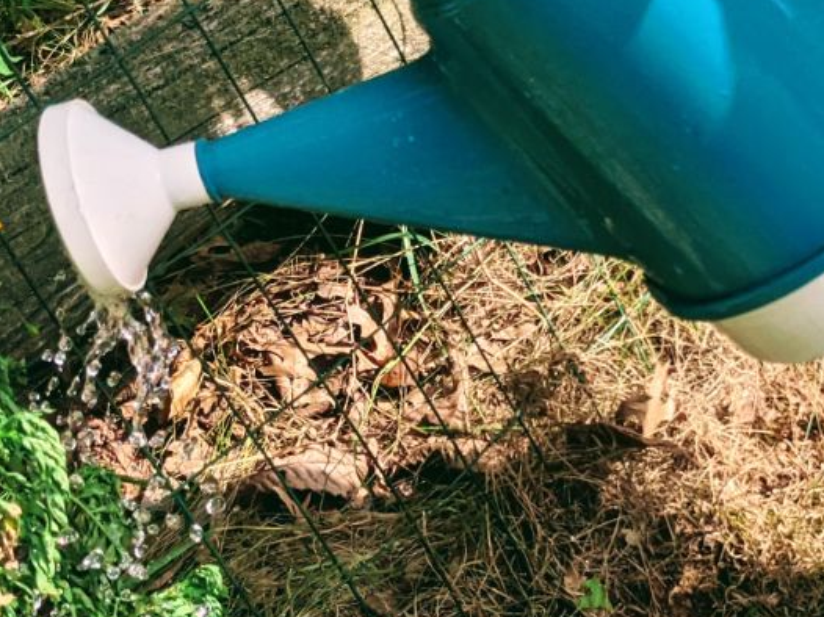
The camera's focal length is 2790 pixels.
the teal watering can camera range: 989mm
